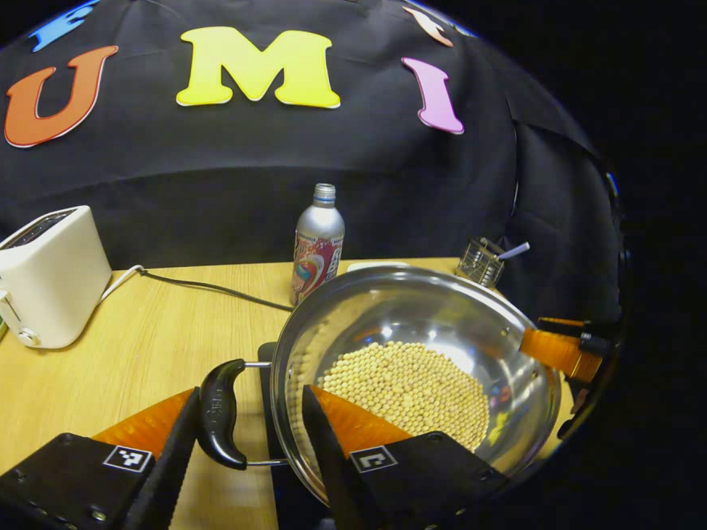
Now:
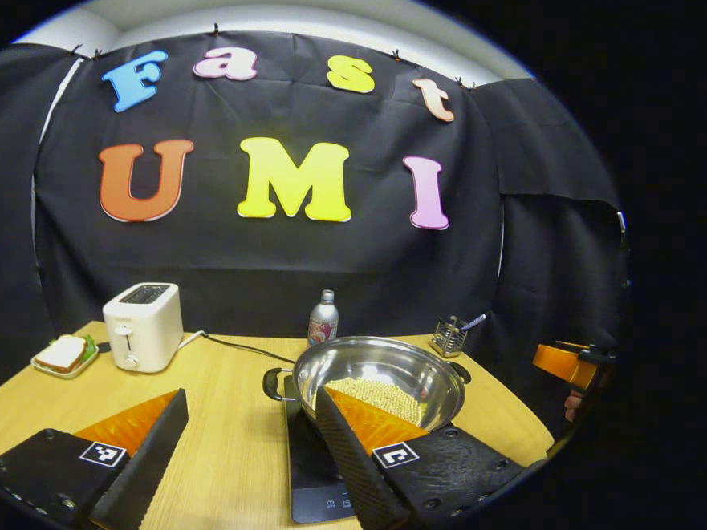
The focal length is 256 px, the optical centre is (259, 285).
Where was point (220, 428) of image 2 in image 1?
hidden
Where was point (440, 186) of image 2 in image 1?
[450, 92]
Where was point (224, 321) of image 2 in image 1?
[169, 247]
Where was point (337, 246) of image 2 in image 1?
[324, 137]
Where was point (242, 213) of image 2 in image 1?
[184, 102]
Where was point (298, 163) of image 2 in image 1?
[262, 48]
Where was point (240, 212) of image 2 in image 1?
[180, 101]
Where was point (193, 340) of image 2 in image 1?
[123, 282]
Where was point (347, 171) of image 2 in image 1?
[330, 59]
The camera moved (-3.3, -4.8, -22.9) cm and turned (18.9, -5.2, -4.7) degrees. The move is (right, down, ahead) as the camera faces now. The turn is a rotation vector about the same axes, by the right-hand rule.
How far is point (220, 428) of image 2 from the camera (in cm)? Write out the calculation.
In image 1: hidden, so can't triangulate
Estimated depth ≈ 34.5 cm
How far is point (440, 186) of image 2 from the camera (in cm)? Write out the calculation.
In image 1: (450, 92)
Lens distortion: too large to triangulate
Estimated depth ≈ 70.3 cm
